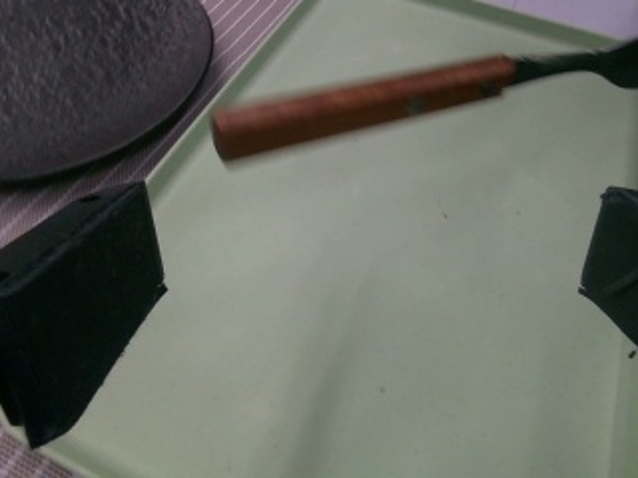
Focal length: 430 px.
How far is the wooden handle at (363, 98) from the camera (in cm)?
11.8
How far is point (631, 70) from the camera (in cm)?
17.1
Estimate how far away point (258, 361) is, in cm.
19.6
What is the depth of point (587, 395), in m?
0.193
